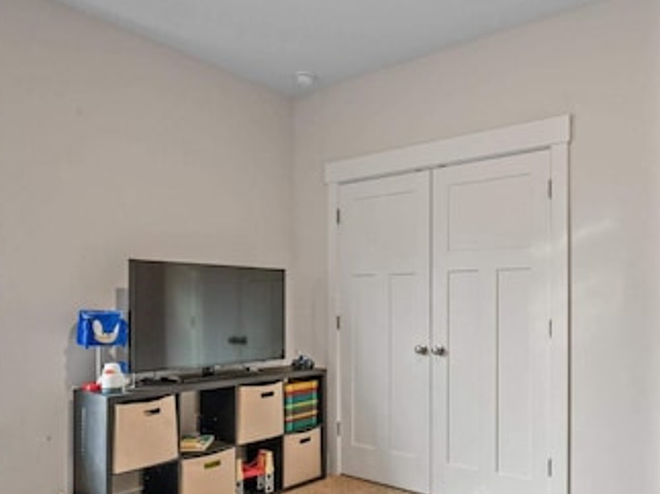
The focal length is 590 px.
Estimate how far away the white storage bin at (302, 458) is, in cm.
372.3
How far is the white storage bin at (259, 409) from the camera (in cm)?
344.1
